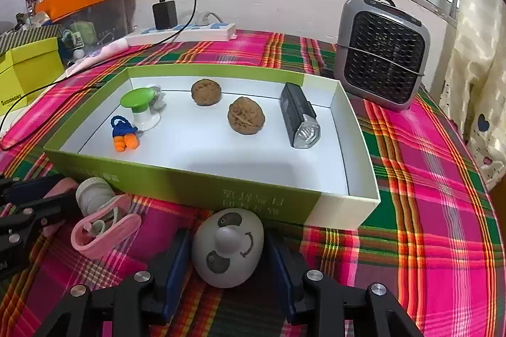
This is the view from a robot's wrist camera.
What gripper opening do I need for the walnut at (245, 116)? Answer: 29 mm.
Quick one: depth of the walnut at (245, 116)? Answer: 167 mm.
